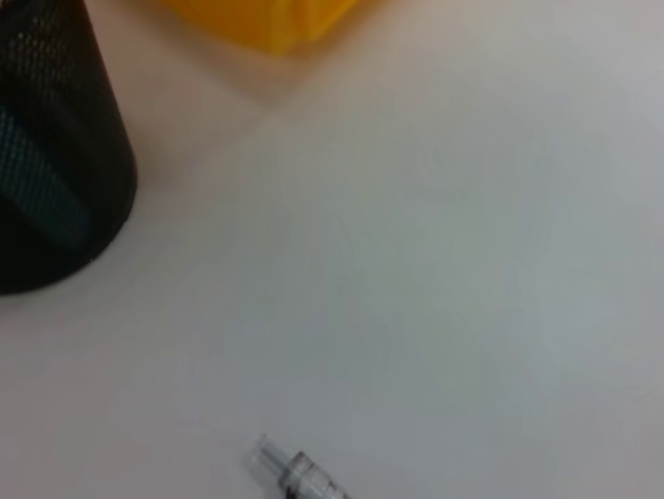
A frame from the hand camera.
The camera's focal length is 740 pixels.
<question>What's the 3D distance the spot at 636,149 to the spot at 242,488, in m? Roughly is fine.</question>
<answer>about 0.18 meters</answer>
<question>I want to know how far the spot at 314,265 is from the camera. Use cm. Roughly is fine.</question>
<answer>about 25 centimeters</answer>
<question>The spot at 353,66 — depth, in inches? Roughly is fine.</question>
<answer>about 11 inches</answer>
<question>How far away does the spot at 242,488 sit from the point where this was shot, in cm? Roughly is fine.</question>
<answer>about 21 centimeters</answer>
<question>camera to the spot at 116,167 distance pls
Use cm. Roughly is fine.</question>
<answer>about 22 centimeters</answer>
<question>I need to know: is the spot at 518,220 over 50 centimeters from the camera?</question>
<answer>no</answer>
